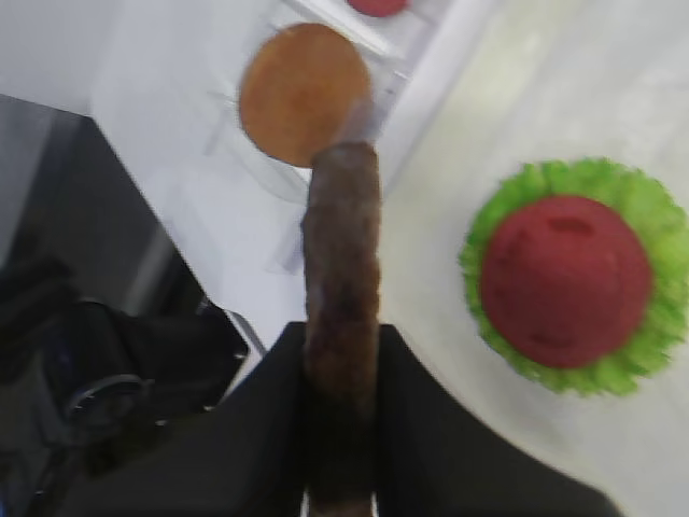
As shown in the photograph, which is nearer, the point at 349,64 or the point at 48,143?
the point at 349,64

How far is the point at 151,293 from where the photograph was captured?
0.595 meters

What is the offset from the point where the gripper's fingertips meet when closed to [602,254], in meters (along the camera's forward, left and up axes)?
(0.126, -0.120, 0.019)

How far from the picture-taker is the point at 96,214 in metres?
0.702

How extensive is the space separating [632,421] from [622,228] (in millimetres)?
96

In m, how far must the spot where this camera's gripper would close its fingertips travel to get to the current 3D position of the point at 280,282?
0.322

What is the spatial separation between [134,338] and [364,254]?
389 millimetres

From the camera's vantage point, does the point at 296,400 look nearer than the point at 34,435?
Yes

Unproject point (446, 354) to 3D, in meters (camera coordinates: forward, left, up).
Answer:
(0.331, -0.062, -0.071)

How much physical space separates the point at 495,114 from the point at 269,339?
10.03 inches

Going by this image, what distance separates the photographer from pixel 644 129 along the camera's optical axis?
26.6 centimetres

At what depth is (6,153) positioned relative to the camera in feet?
2.688

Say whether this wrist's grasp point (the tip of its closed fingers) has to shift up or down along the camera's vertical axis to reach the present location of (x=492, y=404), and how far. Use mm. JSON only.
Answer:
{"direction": "down", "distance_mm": 70}

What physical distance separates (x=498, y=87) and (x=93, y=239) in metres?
0.584

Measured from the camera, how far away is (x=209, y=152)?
52.5 centimetres

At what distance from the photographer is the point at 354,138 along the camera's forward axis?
1.241 ft

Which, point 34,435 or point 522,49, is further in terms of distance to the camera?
point 34,435

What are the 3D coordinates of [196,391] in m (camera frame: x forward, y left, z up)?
(0.473, 0.135, -0.133)

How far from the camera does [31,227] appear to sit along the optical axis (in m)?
0.792

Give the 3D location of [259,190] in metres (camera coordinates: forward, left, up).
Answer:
(0.467, 0.078, 0.047)

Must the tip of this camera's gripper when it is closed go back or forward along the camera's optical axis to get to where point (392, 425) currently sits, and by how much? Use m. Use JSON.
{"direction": "back", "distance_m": 0.039}

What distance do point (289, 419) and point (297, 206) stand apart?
0.362 metres

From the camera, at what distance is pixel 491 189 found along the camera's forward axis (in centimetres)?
31.7

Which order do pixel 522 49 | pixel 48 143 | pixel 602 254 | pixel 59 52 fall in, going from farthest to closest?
pixel 48 143 > pixel 59 52 > pixel 522 49 > pixel 602 254

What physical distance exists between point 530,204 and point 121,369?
0.312 meters

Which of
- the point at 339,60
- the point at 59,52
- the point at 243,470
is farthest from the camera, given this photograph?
the point at 59,52

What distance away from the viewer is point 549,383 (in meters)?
0.266
